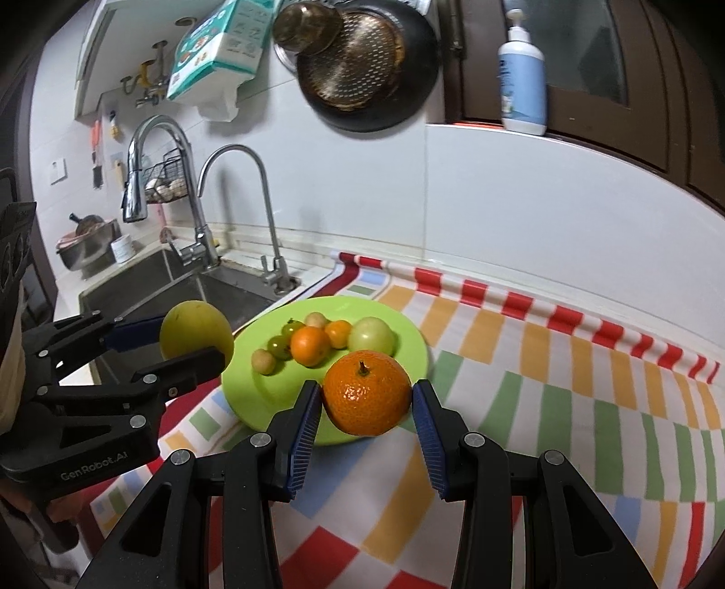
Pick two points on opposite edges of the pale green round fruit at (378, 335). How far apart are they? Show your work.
True size ≈ 4.8 cm
Edge pixels: (350, 332), (396, 338)
Apparent size = √((396 − 350)² + (338 − 332)²) = 46 px
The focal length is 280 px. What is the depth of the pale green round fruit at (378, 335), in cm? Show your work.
Distance = focal length × true size / apparent size = 280 × 4.8 / 46 = 29.2 cm
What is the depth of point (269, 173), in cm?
48.5
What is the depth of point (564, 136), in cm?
25.6
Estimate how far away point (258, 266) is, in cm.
55.0
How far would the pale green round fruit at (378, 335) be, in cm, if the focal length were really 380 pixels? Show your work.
Distance = focal length × true size / apparent size = 380 × 4.8 / 46 = 39.7 cm
